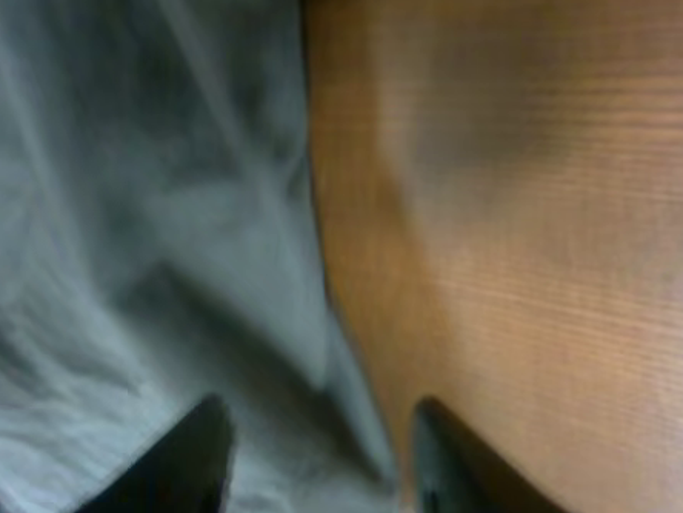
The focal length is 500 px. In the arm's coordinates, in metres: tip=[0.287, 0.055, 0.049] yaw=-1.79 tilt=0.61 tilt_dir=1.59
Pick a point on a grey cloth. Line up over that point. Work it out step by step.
Grey cloth: at (128, 278)
Spot straight below the gripper: (438, 274)
Gap right in the picture ≈ -0.079 m
Gap up in the picture ≈ -0.009 m
Picture right, in the arm's axes = (cos(yaw), sin(yaw)) = (cos(-1.79), sin(-1.79)) = (-0.217, -0.976)
Picture up, in the arm's axes = (-sin(yaw), cos(yaw)) = (0.976, -0.217)
Move = gap right × picture right + gap up × picture up = -0.079 × (-0.217, -0.976) + (-0.009) × (0.976, -0.217) = (0.008, 0.079) m
New position = tip + move = (0.287, 0.055) + (0.008, 0.079) = (0.295, 0.134) m
Distance to move = √(0.008² + 0.079²) = 0.079 m
Lined up before the move (within 0.02 m)? 0.079 ≥ 0.02, so no
